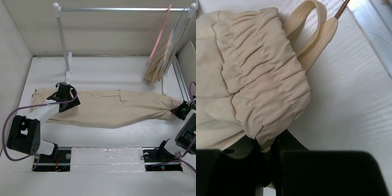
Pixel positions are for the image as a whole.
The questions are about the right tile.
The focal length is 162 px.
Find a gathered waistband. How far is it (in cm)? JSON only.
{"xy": [260, 77], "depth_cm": 10.0}
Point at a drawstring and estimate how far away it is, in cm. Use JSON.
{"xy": [313, 36], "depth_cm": 12.2}
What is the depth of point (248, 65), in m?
0.101
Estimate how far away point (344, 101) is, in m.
0.132
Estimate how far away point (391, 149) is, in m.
0.128
